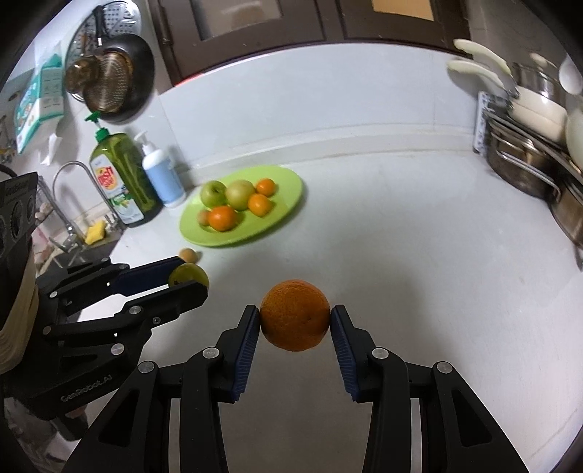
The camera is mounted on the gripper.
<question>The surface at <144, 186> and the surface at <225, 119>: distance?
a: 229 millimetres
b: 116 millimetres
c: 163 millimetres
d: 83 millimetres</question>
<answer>a: 229 millimetres</answer>
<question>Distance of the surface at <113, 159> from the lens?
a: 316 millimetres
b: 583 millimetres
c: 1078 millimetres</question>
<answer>a: 316 millimetres</answer>
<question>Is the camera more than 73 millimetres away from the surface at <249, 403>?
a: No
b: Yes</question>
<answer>b: Yes</answer>
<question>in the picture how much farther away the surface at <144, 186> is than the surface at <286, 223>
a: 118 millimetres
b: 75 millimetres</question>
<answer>b: 75 millimetres</answer>
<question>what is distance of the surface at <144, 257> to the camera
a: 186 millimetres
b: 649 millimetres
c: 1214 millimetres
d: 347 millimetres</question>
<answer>d: 347 millimetres</answer>
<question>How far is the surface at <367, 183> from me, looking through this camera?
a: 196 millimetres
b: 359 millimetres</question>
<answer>b: 359 millimetres</answer>
